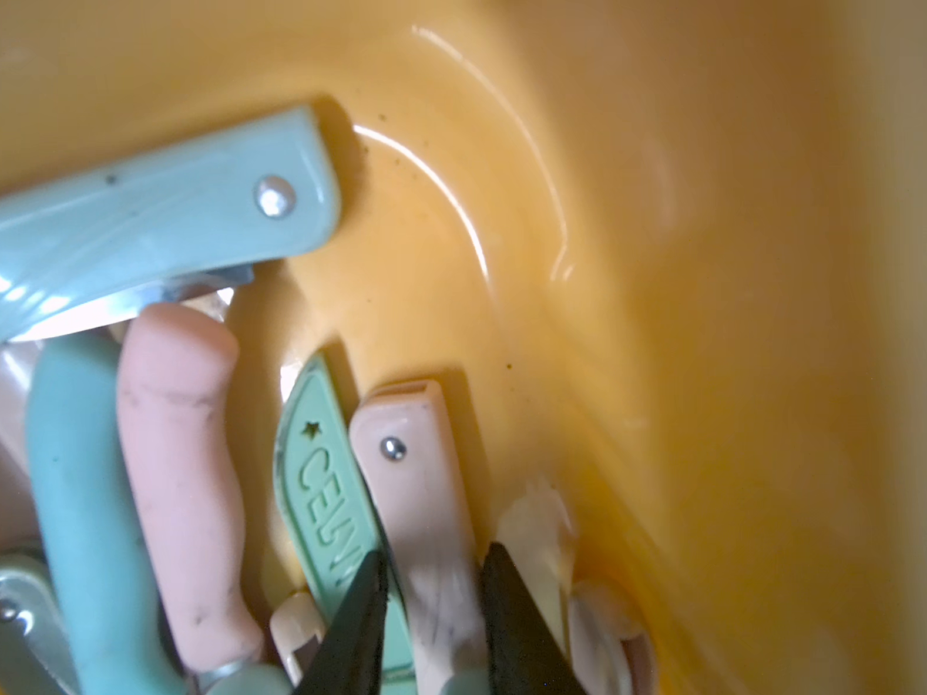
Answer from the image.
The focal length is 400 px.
Are my fingertips within 20 cm of the light blue fruit knife at x=48, y=262? Reply YES or NO.
YES
